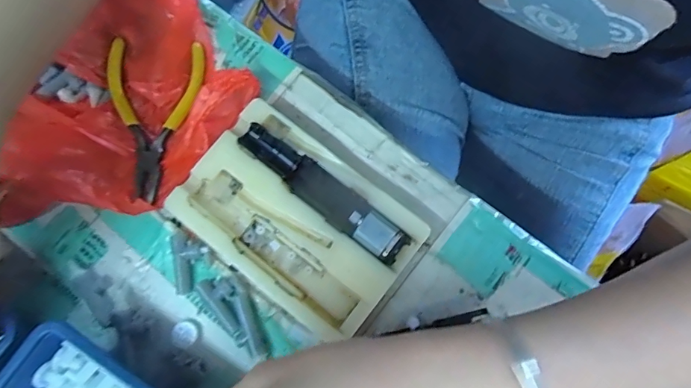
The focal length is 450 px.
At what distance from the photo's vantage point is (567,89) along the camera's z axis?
0.396 m

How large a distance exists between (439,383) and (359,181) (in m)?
0.136

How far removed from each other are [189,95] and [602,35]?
248mm

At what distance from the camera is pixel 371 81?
341mm

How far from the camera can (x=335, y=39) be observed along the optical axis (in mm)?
358

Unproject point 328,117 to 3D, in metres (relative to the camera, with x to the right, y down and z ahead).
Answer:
(-0.011, -0.051, 0.304)

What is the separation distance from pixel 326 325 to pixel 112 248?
0.149 meters

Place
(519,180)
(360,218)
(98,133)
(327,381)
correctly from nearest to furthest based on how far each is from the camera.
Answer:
(327,381), (360,218), (98,133), (519,180)

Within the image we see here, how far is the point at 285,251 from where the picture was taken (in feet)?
0.886

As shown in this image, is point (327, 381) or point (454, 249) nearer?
point (327, 381)

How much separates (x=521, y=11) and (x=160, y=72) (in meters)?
0.226

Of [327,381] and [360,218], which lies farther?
[360,218]

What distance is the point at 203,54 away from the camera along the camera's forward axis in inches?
12.43

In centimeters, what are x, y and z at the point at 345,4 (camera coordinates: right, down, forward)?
(0.0, -15.0, 35.9)

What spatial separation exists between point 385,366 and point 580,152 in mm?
294

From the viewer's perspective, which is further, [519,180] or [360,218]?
[519,180]

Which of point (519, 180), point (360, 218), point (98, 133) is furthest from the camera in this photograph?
point (519, 180)

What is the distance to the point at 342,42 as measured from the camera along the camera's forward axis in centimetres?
35.4

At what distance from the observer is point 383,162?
11.65 inches

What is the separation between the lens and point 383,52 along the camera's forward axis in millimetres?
346

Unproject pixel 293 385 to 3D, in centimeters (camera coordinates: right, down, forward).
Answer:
(-1.9, 7.2, 17.0)

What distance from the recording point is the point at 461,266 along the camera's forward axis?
27.8 centimetres

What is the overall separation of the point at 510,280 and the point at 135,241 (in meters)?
0.238
